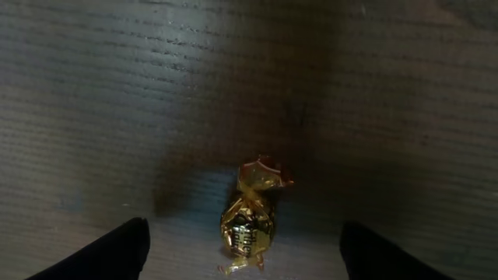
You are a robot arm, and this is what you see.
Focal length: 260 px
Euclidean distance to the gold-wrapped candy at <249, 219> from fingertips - 0.008 metres.
